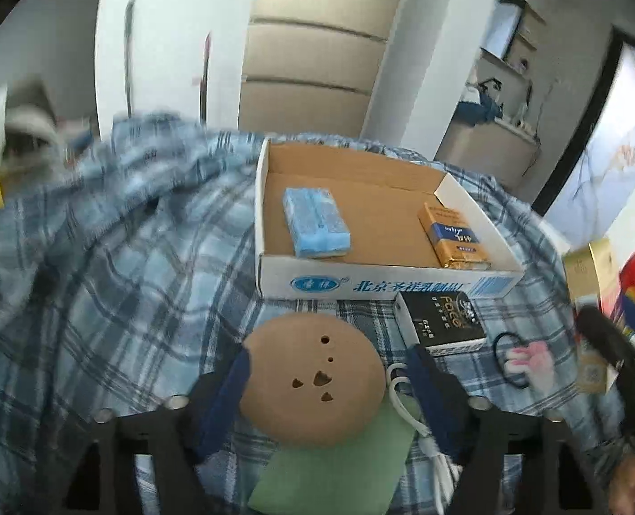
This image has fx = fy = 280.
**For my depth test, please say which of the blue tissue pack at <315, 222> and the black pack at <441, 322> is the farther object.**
The blue tissue pack.

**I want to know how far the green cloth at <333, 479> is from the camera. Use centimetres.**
10.5 centimetres.

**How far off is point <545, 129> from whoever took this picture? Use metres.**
1.310 metres.

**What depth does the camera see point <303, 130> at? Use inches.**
41.6 inches.

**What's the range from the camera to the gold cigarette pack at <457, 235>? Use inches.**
10.2 inches.

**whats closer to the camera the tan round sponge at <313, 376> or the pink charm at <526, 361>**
The tan round sponge.

